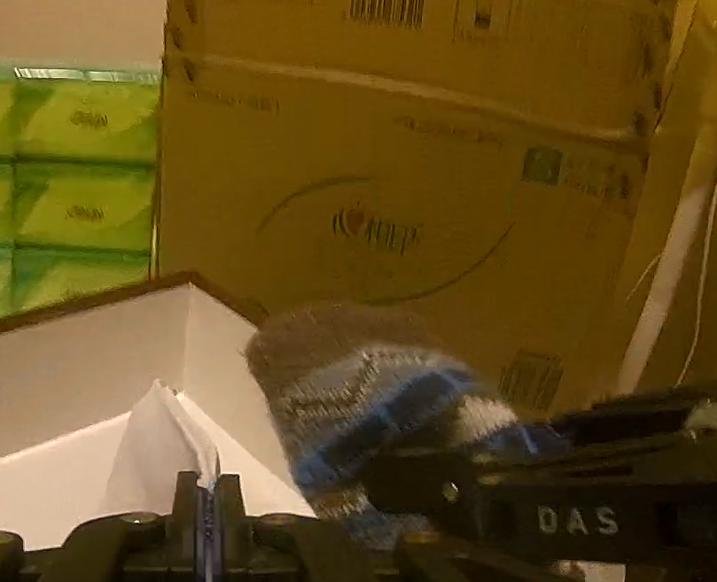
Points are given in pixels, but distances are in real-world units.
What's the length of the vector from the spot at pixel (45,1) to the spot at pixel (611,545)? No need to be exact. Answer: approximately 125 cm
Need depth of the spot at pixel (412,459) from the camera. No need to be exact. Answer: approximately 20 cm
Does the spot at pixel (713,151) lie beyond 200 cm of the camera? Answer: nope
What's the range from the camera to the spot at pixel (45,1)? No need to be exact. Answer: approximately 104 cm
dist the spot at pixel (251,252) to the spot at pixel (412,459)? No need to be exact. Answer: approximately 39 cm
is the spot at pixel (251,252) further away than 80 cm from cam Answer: nope
